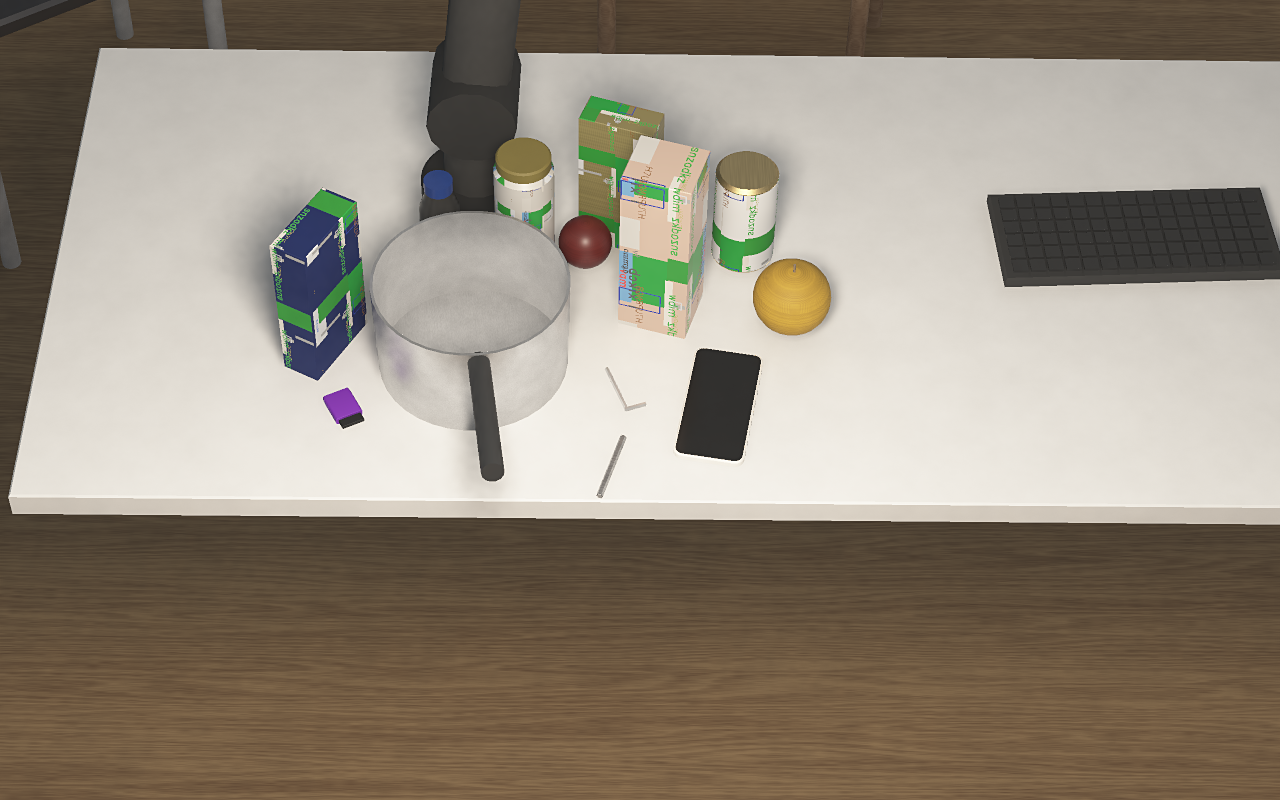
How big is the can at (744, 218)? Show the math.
Real size ≈ 13.2 cm
Opposite edges: (741, 272), (748, 151)
Size in pixels = √((748 − 741)² + (272 − 151)²) = 121 px
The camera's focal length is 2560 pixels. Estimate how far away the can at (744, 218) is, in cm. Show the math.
Distance = focal length × real size ÷ size in pixels = 2560 × 13.2 ÷ 121 = 279.3 cm
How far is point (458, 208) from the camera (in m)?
2.652
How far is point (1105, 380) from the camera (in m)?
2.632
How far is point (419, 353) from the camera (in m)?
2.498
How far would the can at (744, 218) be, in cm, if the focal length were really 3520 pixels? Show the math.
Distance = focal length × real size ÷ size in pixels = 3520 × 13.2 ÷ 121 = 384.0 cm
